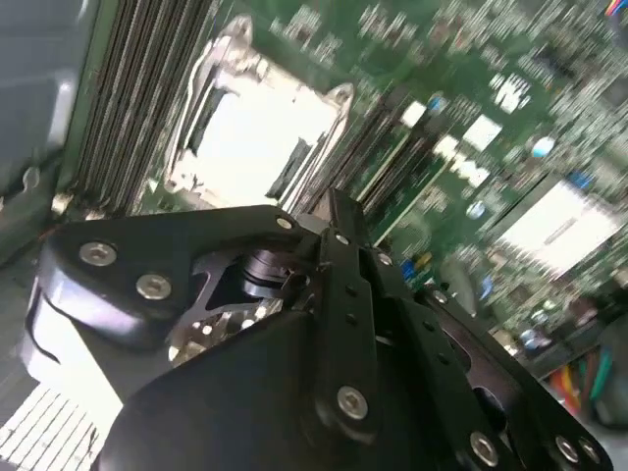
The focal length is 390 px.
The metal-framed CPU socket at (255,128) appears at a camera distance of 7.6 inches.
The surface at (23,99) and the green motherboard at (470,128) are 8.2 inches apart.
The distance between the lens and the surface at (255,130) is 7.6 inches.
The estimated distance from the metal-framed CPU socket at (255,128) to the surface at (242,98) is 0.6 inches.
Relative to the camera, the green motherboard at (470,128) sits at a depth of 7.4 inches.
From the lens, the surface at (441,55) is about 6.8 inches away.
